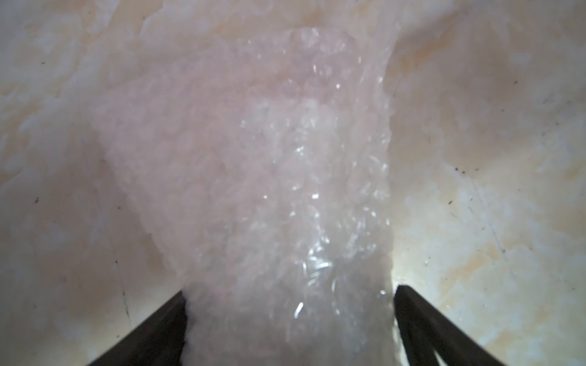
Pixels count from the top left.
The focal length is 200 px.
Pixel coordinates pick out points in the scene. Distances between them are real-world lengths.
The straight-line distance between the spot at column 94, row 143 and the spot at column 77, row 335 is 4.8 in.
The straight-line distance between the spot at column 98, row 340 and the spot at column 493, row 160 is 11.8 in.
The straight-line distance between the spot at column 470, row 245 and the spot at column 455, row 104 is 3.8 in.
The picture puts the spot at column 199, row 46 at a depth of 5.8 in.
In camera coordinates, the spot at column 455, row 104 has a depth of 5.9 in.
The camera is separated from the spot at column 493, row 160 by 5.9 in.
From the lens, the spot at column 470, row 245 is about 5.8 in away.
